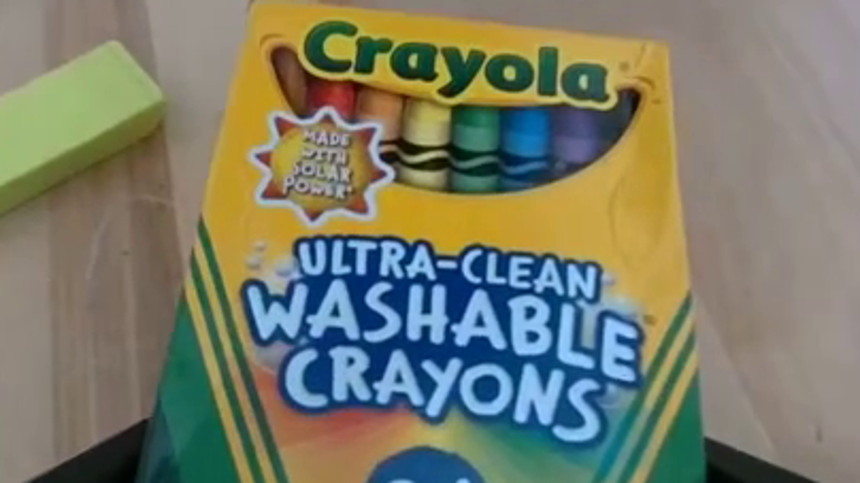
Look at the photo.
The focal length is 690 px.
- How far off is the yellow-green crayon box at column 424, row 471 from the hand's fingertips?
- Measured from the fingertips, the yellow-green crayon box at column 424, row 471 is 0.026 meters away.
